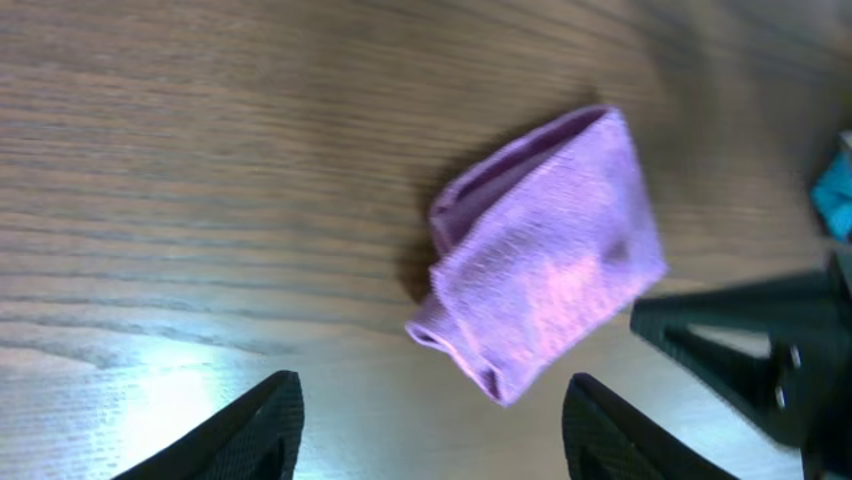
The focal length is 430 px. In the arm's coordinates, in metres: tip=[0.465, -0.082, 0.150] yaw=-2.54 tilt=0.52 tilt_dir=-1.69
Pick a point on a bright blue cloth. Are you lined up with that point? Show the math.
Bright blue cloth: at (832, 191)
Going straight down, the gripper lands at: (328, 278)
Gap right in the picture ≈ 0.421 m
Gap up in the picture ≈ 0.059 m
Picture right, in the arm's axes = (cos(yaw), sin(yaw)) = (cos(-2.54), sin(-2.54)) = (-0.824, -0.566)
Picture up, in the arm's axes = (-sin(yaw), cos(yaw)) = (0.566, -0.824)
Move = gap right × picture right + gap up × picture up = 0.421 × (-0.824, -0.566) + 0.059 × (0.566, -0.824) = (-0.314, -0.287) m
New position = tip + move = (0.465, -0.082) + (-0.314, -0.287) = (0.151, -0.369) m
Distance to move = √((-0.314)² + (-0.287)²) = 0.425 m
Lined up (within 0.02 m)? 0.425 ≥ 0.02, so no
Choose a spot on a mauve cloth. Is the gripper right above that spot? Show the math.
Mauve cloth: at (546, 239)
Going straight down, the gripper lands at: (328, 278)
Gap right in the picture ≈ 0.114 m
Gap up in the picture ≈ 0.023 m
Picture right, in the arm's axes = (cos(yaw), sin(yaw)) = (cos(-2.54), sin(-2.54)) = (-0.824, -0.566)
Picture up, in the arm's axes = (-sin(yaw), cos(yaw)) = (0.566, -0.824)
Move = gap right × picture right + gap up × picture up = 0.114 × (-0.824, -0.566) + 0.023 × (0.566, -0.824) = (-0.081, -0.083) m
New position = tip + move = (0.465, -0.082) + (-0.081, -0.083) = (0.384, -0.165) m
Distance to move = √((-0.081)² + (-0.083)²) = 0.116 m
Lined up (within 0.02 m)? 0.116 ≥ 0.02, so no
